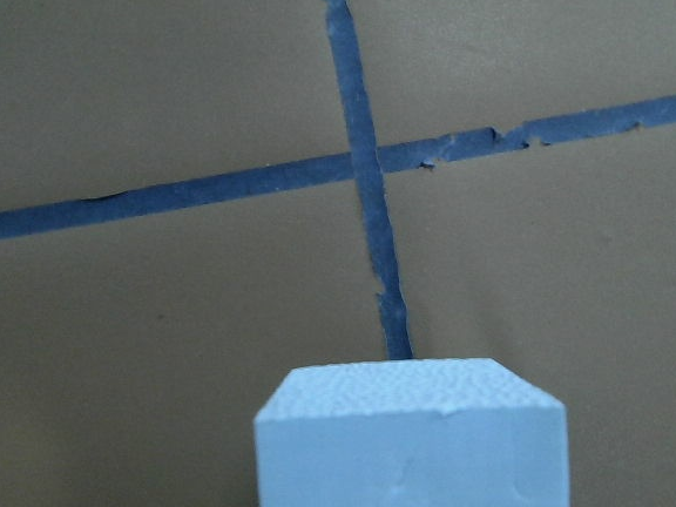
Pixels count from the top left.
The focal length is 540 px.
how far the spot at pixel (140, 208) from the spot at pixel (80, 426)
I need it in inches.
around 3.1 in
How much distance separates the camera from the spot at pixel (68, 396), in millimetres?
around 194 mm
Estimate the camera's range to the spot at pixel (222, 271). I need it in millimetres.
around 194 mm
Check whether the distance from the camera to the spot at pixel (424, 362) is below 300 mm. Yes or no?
yes
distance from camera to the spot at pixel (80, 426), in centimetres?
around 19.3 cm
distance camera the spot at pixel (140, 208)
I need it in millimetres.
around 196 mm
